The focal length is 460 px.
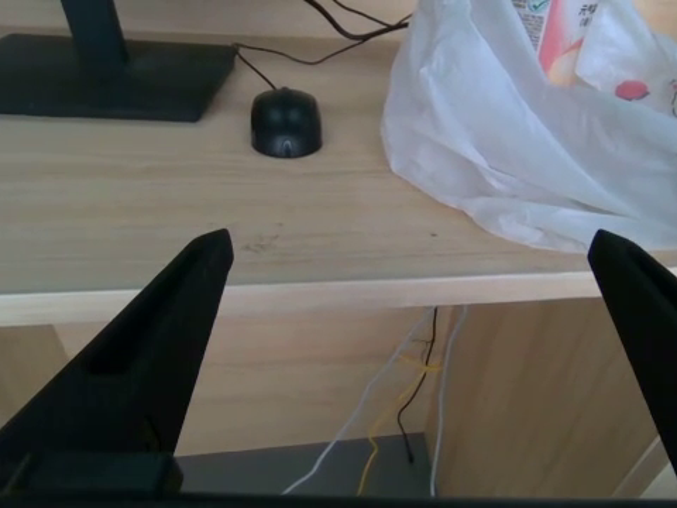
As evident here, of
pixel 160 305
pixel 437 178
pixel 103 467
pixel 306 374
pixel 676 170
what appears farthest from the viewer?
pixel 306 374

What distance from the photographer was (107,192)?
272 millimetres

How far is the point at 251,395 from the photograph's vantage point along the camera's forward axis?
3.093 ft

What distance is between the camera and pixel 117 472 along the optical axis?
0.06 m

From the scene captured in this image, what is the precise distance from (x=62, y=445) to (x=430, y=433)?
1044 millimetres

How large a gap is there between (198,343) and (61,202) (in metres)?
0.20

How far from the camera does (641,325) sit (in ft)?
0.32

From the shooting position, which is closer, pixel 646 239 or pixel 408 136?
pixel 646 239

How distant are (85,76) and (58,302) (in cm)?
27.3

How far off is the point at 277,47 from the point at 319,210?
1.138ft

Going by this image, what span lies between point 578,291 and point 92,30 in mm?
427

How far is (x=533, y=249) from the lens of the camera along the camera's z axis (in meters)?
0.24

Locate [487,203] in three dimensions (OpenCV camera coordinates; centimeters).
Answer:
(8.3, -2.8, 25.0)

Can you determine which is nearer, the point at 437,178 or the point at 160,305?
the point at 160,305

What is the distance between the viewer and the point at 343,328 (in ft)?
2.78

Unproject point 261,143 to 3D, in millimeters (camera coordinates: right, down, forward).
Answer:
(-54, -76, 317)

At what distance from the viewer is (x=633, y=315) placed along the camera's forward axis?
10.1 centimetres

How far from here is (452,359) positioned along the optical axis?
2.817 ft

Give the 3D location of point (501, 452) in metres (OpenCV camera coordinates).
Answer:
(0.250, 0.307, 0.675)

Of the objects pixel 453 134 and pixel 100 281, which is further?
pixel 453 134

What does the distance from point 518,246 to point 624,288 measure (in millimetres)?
140

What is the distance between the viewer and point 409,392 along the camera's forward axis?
3.232 ft

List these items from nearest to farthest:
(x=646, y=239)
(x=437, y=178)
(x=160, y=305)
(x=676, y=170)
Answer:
(x=160, y=305)
(x=676, y=170)
(x=646, y=239)
(x=437, y=178)
